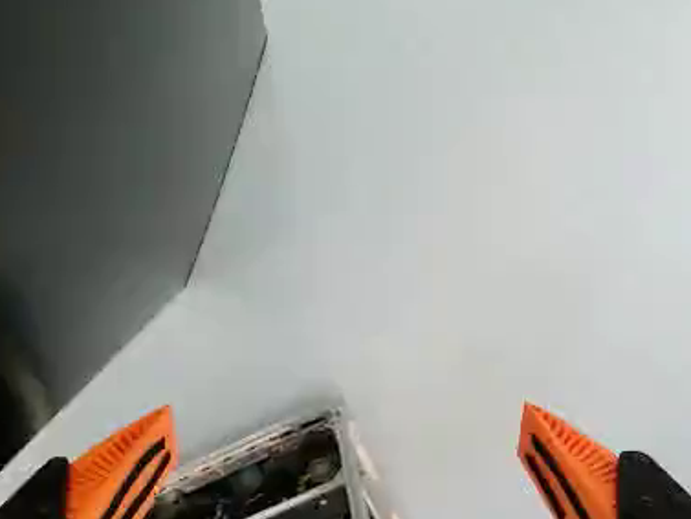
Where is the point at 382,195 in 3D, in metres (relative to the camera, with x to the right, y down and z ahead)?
(0.070, -0.117, 0.850)

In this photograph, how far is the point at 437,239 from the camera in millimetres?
875

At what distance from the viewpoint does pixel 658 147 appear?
88.8 centimetres

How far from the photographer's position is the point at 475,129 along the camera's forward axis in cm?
84.8

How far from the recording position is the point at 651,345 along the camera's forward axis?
0.97m

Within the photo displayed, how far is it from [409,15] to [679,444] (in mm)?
1156

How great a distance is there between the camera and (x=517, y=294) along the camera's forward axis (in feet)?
2.99

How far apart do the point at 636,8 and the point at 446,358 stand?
0.73 m

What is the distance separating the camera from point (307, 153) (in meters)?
0.82

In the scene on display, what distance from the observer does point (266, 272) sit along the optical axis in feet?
2.79

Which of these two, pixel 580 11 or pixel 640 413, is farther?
pixel 640 413

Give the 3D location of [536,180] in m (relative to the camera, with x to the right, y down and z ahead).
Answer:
(0.371, -0.149, 0.875)

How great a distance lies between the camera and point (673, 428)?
1016mm

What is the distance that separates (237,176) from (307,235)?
16.2 cm

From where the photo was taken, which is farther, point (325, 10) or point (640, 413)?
point (640, 413)

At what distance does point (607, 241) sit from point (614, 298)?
12.9 cm

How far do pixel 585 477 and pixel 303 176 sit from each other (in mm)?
752

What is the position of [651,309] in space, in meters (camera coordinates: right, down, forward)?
(0.676, 0.110, 0.950)

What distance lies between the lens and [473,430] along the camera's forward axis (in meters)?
0.96

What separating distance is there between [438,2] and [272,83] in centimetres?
31.4
